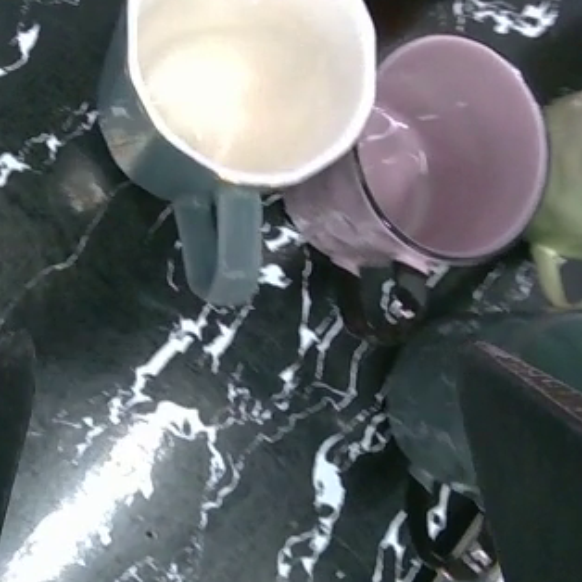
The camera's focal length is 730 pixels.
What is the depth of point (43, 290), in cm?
30.5
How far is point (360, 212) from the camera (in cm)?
26.9
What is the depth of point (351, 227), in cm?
28.3
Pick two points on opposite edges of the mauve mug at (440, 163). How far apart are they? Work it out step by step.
Actual size ~ 10.3 cm
Endpoints: (359, 272), (512, 67)
Size in the image = sqrt((512 - 359)**2 + (272 - 67)**2) = 256 px
